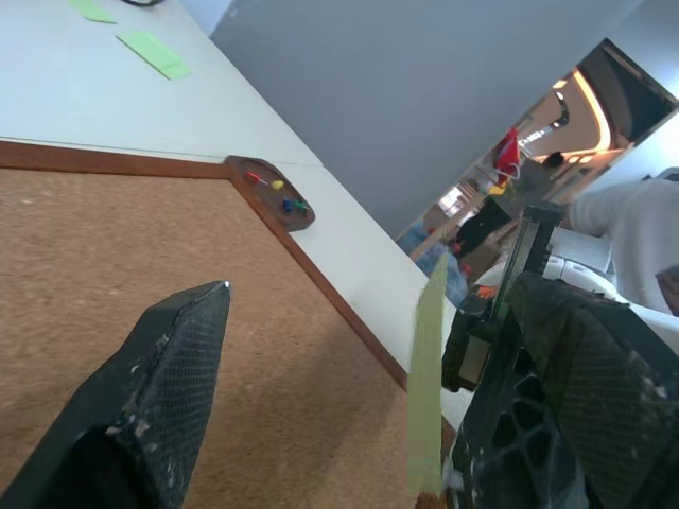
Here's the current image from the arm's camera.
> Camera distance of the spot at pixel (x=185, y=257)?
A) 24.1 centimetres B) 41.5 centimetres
A)
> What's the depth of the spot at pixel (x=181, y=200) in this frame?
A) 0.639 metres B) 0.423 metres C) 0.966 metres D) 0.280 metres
D)
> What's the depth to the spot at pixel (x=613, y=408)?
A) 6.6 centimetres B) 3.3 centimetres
A)
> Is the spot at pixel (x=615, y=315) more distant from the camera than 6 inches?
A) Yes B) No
B)
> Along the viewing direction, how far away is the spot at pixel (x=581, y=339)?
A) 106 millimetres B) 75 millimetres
B)
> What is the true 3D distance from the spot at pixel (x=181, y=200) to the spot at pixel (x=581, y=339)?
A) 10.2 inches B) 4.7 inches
A)
